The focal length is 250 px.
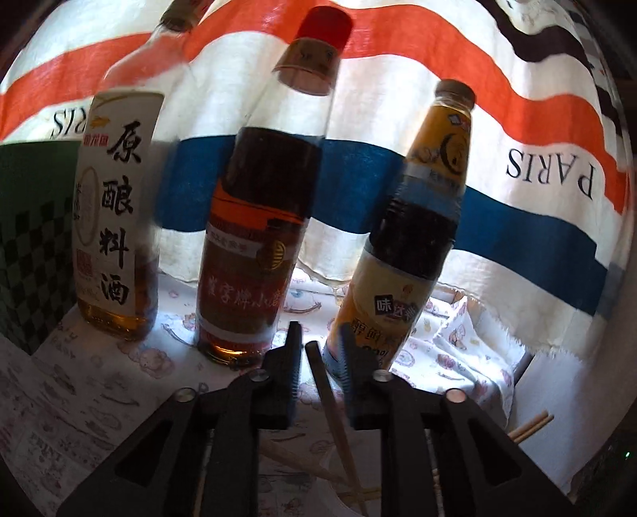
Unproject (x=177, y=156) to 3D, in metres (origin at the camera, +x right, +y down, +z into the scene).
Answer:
(-0.090, -0.071, 0.128)

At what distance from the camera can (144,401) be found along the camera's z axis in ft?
0.386

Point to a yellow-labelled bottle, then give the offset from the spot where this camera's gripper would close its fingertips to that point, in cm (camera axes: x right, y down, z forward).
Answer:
(414, 246), offset (6.0, -4.6, 1.1)

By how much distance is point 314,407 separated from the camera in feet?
0.494

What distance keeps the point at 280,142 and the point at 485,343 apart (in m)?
0.401

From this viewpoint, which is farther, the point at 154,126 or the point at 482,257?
the point at 482,257

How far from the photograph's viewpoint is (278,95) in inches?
4.56

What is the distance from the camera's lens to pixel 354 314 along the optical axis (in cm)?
16.6

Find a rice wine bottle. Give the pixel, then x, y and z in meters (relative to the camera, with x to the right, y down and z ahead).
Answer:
(115, 206), at (-0.112, -0.033, 0.099)

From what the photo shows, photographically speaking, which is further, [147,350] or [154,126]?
[147,350]

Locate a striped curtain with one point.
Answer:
(517, 119)

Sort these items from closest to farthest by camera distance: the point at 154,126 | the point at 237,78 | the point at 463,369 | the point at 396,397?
the point at 396,397 < the point at 154,126 < the point at 237,78 < the point at 463,369

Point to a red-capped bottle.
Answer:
(258, 222)

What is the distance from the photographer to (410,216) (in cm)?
14.1

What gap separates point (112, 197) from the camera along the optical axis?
3.80 inches

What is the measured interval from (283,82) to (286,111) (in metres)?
0.020

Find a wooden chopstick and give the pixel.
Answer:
(333, 405)

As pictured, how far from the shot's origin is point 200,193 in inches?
5.54

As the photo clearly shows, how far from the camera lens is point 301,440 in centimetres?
16.6

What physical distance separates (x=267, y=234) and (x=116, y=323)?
0.127 meters

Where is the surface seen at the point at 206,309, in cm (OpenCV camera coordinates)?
(-7.0, 2.8, 14.3)

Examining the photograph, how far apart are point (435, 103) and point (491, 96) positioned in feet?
0.302

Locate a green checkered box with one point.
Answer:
(31, 239)
